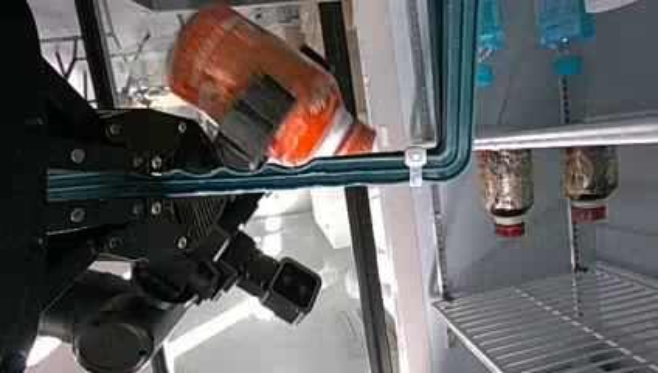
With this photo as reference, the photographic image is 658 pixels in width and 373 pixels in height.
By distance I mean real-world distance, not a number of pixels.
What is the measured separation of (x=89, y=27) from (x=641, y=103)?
968mm

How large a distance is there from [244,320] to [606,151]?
673 millimetres

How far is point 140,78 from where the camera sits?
0.66m

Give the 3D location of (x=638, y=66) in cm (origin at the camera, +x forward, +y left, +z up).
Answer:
(54.1, -50.2, 19.4)

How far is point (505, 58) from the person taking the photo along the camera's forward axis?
1.970 feet

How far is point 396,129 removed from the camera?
592 millimetres

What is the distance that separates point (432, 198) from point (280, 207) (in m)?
0.28

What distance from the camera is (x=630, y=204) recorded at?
1.907ft

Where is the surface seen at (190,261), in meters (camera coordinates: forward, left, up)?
(0.331, 0.138, -0.076)

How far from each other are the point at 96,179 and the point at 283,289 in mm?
225

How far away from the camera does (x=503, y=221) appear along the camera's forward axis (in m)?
0.45

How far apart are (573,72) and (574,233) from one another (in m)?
0.32

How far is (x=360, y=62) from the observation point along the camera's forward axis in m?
0.59

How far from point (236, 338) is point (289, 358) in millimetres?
115

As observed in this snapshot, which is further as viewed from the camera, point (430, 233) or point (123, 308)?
point (430, 233)

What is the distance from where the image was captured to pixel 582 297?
587 millimetres

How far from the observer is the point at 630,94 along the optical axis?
0.55 metres

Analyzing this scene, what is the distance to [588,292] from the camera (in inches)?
23.38

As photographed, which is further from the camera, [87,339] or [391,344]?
[391,344]

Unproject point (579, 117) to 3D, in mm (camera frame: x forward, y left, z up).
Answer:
(616, -464, 126)
